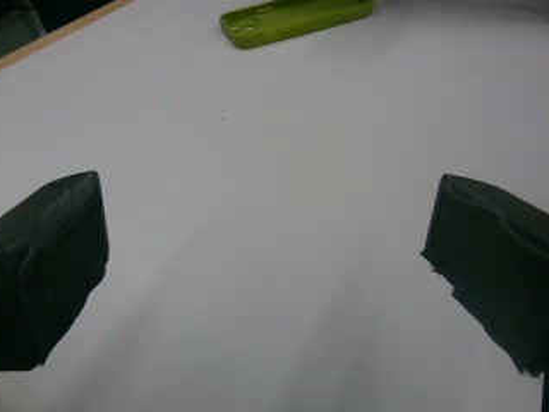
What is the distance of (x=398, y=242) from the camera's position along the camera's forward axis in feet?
0.631

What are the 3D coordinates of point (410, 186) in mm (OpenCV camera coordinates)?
(77, -11, 220)

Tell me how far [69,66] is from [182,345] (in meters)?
0.354

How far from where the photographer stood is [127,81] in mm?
342

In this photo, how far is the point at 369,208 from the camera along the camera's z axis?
0.688 ft

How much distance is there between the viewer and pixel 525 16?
1.233 ft

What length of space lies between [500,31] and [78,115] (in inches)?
15.16

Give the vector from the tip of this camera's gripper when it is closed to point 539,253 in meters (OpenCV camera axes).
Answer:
(0.046, 0.006, -0.044)

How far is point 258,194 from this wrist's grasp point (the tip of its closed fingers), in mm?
111

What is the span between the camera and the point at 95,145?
271 millimetres

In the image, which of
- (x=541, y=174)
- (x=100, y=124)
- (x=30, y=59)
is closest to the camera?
(x=541, y=174)

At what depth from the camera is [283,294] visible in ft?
0.572

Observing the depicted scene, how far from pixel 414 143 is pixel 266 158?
0.095m

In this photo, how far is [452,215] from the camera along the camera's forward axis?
0.285ft

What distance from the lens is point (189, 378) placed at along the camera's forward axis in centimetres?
14.9

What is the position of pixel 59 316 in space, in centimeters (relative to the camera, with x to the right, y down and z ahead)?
(-4.3, 2.2, 7.0)

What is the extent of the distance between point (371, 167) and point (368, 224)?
0.047 m

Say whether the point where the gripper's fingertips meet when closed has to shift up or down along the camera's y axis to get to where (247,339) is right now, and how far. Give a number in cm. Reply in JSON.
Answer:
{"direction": "down", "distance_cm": 5.5}

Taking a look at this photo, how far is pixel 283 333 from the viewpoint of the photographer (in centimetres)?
16.1

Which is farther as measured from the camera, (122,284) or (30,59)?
(30,59)

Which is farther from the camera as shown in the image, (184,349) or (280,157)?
(280,157)

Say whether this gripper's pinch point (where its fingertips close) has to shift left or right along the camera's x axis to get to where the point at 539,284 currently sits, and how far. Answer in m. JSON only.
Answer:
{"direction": "right", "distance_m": 0.046}

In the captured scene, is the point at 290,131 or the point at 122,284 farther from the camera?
the point at 290,131

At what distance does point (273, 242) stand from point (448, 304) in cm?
8.4

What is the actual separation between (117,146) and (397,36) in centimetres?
27.8

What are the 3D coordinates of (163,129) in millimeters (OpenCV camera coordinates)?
(-85, -58, 278)

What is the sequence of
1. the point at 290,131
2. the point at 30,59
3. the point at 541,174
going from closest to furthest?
the point at 541,174 < the point at 290,131 < the point at 30,59
